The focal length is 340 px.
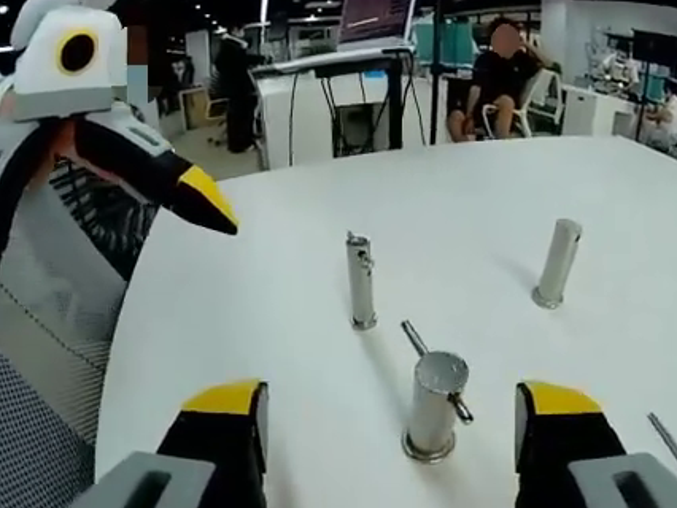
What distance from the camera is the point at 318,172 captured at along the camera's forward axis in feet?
1.602

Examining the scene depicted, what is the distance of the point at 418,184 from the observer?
0.418m

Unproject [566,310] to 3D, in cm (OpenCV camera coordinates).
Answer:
(16.7, 4.5, 20.7)

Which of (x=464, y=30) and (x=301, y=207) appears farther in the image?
(x=464, y=30)

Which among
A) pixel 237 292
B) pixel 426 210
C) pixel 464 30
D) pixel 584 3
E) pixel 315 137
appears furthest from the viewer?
pixel 584 3

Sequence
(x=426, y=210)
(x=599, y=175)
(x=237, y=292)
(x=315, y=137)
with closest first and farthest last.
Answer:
(x=237, y=292)
(x=426, y=210)
(x=599, y=175)
(x=315, y=137)

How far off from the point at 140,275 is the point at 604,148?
0.902 metres

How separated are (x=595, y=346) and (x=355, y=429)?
16.6 centimetres

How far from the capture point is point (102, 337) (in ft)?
0.754

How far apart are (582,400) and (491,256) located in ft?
0.692

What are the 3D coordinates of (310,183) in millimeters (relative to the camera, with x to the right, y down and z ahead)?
(-39, -96, 452)

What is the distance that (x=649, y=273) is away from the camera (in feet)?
0.715

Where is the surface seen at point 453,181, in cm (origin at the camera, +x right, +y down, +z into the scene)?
(15.2, -9.6, 42.2)

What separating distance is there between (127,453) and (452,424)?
0.584ft

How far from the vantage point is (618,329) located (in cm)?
17.8

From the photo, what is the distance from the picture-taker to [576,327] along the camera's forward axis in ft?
0.626

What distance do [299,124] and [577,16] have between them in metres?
5.174

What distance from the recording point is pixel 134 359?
0.205 m

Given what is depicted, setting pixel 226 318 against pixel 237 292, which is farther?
pixel 237 292

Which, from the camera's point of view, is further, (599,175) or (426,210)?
(599,175)

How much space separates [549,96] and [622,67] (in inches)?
53.89

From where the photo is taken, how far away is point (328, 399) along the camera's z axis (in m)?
0.176

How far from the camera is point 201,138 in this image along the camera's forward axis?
4216mm
